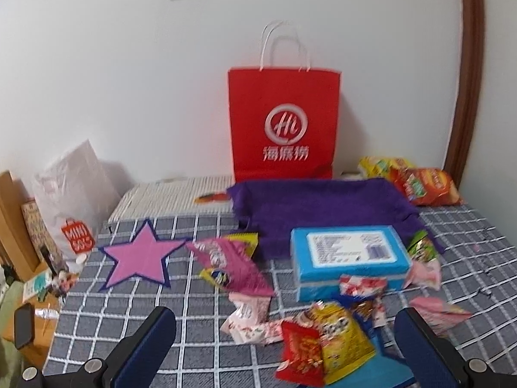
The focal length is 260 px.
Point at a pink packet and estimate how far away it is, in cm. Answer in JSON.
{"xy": [230, 270], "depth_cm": 31.6}
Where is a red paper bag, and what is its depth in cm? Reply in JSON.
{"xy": [283, 111], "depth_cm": 48.6}
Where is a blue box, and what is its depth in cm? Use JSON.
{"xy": [323, 254], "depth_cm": 33.7}
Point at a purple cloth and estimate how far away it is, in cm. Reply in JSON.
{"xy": [269, 208], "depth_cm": 52.2}
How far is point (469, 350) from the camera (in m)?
0.261
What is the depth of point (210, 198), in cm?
56.5
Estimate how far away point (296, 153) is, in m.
0.548
